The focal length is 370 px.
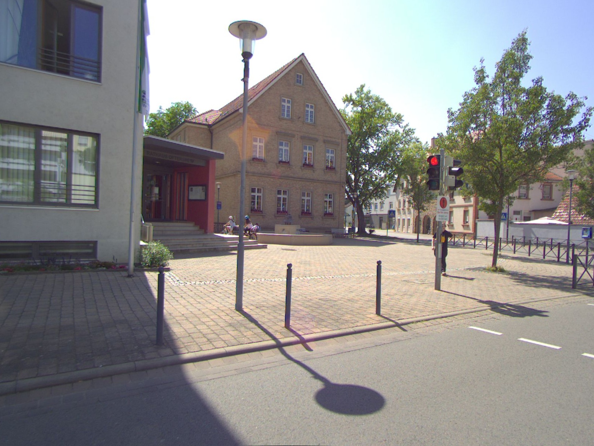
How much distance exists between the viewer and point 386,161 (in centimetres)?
4005

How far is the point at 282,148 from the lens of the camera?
105ft

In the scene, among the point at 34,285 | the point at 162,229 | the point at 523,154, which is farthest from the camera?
the point at 162,229

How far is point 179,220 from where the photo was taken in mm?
17519

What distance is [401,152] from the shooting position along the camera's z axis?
134 ft

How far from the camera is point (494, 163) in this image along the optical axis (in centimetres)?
1306

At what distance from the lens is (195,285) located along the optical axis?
296 inches

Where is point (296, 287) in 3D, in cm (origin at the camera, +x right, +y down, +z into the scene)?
(-2, 137, 813)

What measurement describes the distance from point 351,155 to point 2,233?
35100 mm

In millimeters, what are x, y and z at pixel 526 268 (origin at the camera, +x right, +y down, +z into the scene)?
(8578, 1637, 13844)

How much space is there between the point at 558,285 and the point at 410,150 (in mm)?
32050

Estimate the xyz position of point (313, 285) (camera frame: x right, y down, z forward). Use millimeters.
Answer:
(372, 1362, 8282)

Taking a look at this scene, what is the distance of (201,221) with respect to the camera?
17.8m

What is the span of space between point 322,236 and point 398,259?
8.72 metres

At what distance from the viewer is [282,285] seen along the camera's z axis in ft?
26.8

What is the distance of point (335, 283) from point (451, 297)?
2.54 meters

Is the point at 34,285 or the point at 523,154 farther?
the point at 523,154

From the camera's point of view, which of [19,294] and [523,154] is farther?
[523,154]

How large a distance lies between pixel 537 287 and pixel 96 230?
1158 cm

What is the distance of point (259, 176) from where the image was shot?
30811 millimetres

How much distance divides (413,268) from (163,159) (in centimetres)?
1314

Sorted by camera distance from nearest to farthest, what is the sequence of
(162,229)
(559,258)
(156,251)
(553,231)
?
(156,251) < (162,229) < (559,258) < (553,231)

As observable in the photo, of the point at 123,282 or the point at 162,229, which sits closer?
the point at 123,282
